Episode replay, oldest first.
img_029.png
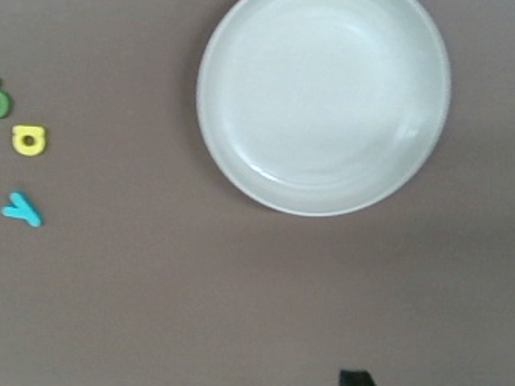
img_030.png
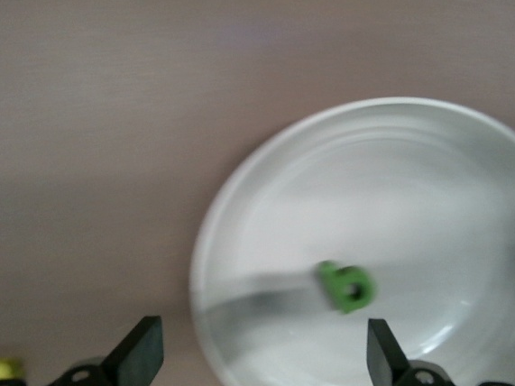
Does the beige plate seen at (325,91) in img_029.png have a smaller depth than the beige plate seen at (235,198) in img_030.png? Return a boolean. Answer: False
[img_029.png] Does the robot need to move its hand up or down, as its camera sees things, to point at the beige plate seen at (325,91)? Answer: Up.
